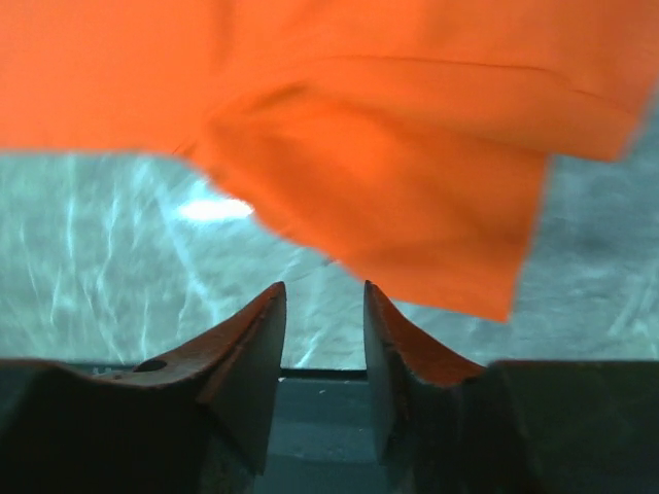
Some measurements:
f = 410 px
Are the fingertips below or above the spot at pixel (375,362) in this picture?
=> above
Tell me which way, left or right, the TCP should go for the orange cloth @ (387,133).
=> right
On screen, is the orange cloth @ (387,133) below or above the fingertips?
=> above
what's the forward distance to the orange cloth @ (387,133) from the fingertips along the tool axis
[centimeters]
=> roughly 7.5 cm
